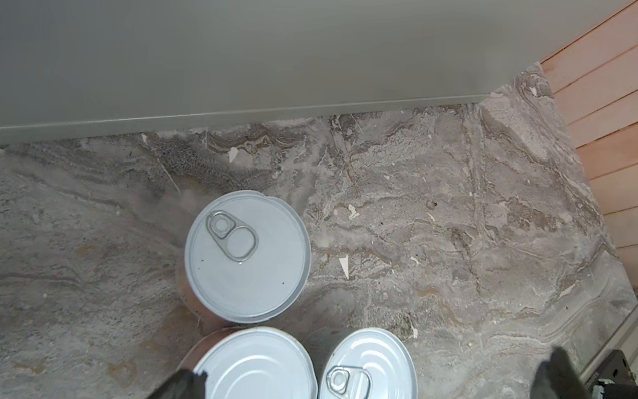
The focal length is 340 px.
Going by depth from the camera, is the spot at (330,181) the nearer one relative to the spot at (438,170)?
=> Yes
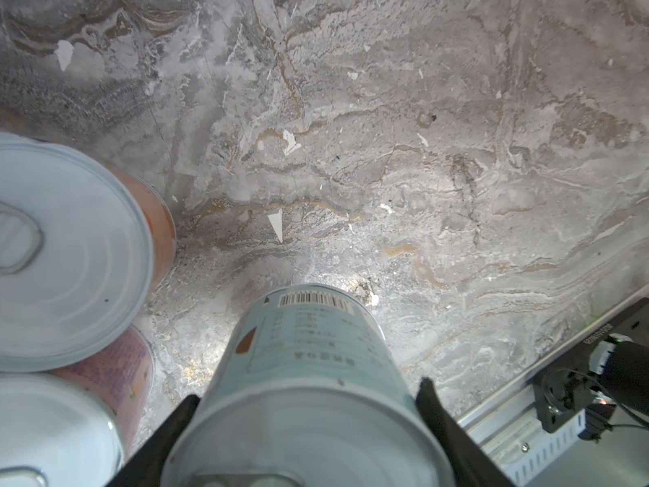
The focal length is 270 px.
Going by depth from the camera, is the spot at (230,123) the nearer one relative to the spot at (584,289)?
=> Yes
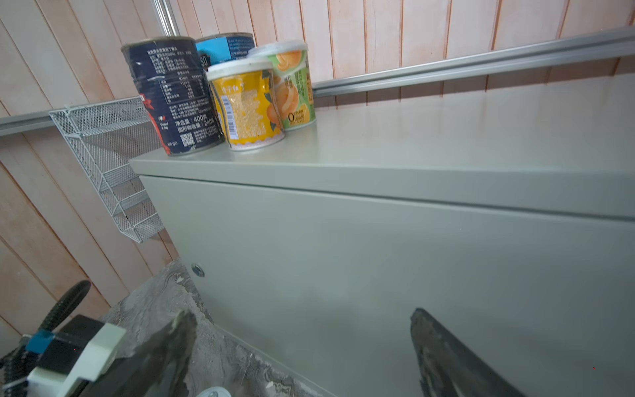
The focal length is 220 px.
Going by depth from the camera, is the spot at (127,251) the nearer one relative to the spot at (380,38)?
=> No
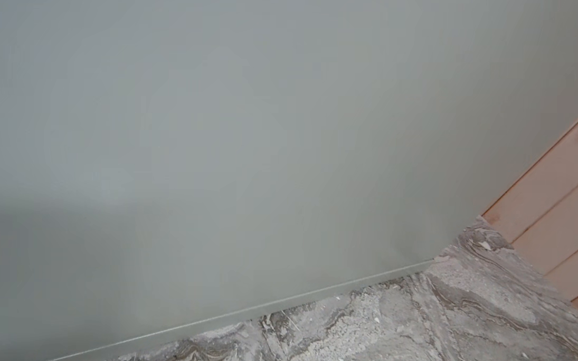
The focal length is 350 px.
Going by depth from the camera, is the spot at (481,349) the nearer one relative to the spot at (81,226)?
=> No
